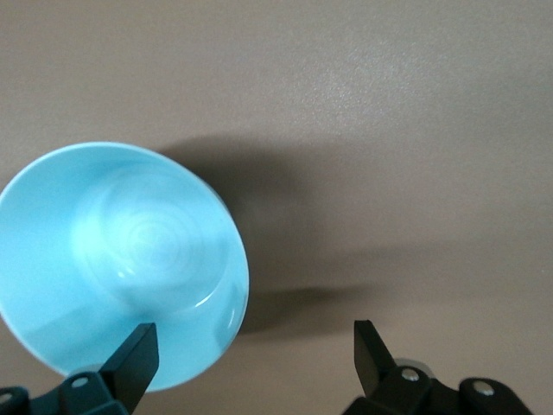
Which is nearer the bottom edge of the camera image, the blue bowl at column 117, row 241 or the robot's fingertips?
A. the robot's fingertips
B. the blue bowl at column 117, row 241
A
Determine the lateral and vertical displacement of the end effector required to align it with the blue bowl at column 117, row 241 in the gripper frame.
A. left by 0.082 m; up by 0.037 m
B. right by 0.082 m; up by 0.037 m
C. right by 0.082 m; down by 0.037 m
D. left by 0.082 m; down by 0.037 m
A
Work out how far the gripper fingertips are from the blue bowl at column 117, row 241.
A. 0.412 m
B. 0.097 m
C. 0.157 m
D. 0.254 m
B
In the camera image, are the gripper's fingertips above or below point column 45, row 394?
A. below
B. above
B
